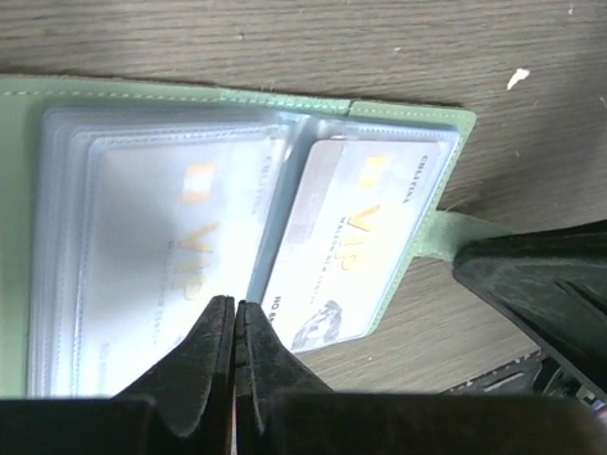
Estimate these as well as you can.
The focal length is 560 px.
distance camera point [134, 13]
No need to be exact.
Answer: The depth is 5 inches.
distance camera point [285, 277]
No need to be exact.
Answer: The depth is 7 inches.
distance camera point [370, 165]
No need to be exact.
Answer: The depth is 7 inches.
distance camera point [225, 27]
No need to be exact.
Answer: The depth is 5 inches.
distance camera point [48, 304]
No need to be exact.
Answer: The depth is 5 inches.
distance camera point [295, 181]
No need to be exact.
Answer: The depth is 6 inches.
